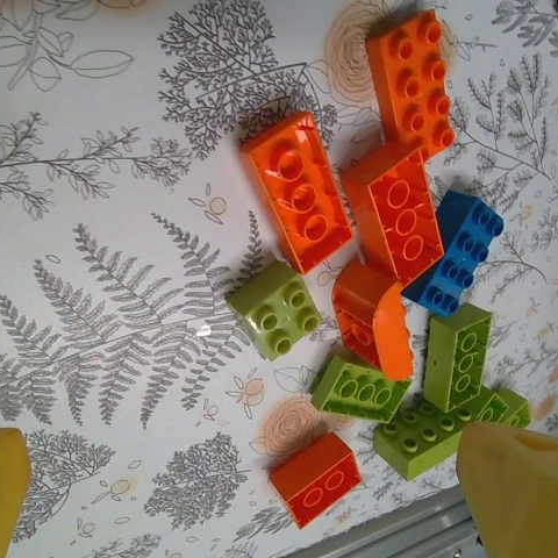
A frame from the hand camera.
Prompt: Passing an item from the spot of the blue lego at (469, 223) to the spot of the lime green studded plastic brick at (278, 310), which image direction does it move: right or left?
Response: Left.

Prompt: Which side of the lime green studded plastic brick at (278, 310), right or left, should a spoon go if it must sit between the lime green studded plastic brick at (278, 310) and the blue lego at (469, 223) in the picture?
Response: Right.

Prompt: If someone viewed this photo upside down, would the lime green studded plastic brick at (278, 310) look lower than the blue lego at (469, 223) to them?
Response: No.

